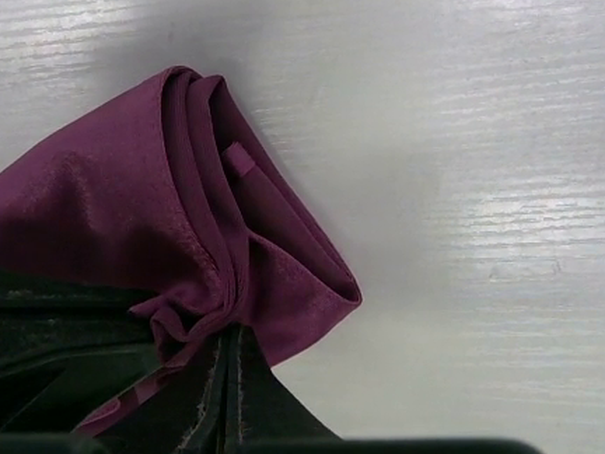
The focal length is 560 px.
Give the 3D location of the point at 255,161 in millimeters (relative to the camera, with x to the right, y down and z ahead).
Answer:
(-13, -18, 156)

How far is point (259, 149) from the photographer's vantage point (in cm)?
15.7

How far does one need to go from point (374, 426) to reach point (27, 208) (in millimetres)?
131

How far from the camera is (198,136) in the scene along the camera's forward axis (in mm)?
144

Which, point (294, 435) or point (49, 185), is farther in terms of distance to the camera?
point (49, 185)

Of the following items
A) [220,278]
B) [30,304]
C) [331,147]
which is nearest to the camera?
[30,304]

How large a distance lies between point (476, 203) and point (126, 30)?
0.358 feet

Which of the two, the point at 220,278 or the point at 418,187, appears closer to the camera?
the point at 220,278

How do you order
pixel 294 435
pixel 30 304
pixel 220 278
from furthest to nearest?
pixel 220 278
pixel 30 304
pixel 294 435

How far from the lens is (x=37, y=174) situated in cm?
14.7

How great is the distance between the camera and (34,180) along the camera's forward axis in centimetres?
14.7

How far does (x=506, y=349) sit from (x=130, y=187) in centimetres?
12.1

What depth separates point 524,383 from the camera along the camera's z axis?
176 mm

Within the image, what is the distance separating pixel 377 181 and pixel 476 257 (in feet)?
0.12

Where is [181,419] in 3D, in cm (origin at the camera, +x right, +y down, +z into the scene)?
(-1.9, 3.0, 8.3)

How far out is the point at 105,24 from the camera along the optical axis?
0.509ft

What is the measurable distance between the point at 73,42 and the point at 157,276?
7.3 centimetres

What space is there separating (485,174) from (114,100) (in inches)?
4.01

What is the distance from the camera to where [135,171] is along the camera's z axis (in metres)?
0.14

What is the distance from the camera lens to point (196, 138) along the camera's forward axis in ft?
0.47

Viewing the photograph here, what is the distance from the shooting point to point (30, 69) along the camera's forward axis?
0.530 feet

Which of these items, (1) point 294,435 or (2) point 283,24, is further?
(2) point 283,24

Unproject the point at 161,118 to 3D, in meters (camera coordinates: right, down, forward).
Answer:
(-0.036, -0.028, 0.140)
